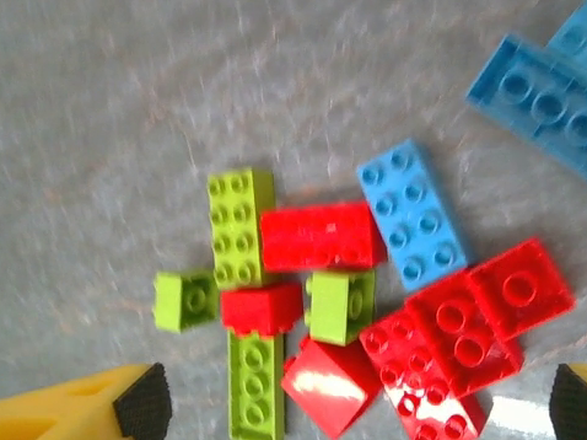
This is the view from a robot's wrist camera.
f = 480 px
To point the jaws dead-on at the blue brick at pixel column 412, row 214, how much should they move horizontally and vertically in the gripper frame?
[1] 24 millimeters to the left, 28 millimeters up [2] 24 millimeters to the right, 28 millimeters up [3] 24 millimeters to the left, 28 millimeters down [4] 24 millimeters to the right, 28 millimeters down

4

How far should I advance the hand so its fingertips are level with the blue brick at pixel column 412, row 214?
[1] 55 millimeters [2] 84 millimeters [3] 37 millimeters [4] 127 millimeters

4

